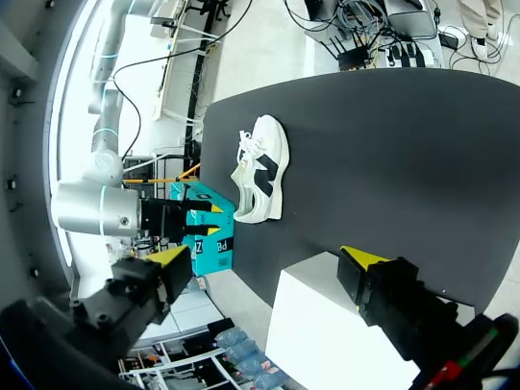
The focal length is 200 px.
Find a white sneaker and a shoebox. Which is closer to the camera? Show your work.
White sneaker: pixel (262, 158), depth ≈ 50.1 cm
Shoebox: pixel (213, 250), depth ≈ 70.8 cm
Compare the depths: 50.1 < 70.8
Closer: white sneaker
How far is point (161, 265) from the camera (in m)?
0.078
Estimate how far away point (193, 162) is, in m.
3.162
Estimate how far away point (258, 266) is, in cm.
63.6
